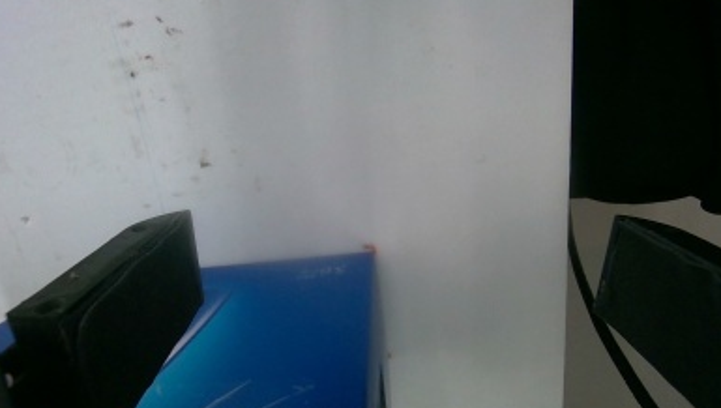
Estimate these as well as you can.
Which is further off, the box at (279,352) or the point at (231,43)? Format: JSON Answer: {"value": "point at (231,43)"}
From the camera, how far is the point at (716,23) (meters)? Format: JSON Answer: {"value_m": 0.341}
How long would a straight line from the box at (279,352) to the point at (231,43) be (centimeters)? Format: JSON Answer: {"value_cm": 19.9}
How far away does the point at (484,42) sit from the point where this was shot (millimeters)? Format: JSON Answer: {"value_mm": 264}
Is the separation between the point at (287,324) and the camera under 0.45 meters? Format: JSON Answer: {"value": true}
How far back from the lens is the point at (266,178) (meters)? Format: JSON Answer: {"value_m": 0.295}
